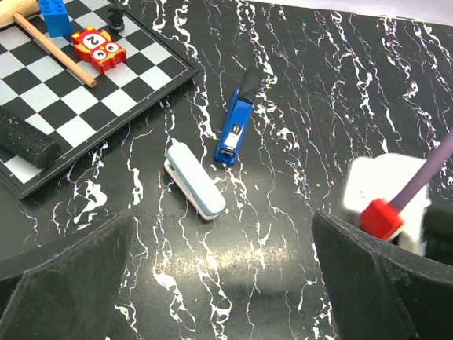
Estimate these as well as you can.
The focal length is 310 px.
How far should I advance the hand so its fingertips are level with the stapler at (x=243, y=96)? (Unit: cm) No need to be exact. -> Approximately 30 centimetres
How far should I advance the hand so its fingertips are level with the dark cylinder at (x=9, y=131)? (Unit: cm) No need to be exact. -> Approximately 18 centimetres
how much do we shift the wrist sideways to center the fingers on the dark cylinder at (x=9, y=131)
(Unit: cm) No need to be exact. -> Left 25 centimetres
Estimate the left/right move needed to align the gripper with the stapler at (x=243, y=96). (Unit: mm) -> Right 26 millimetres
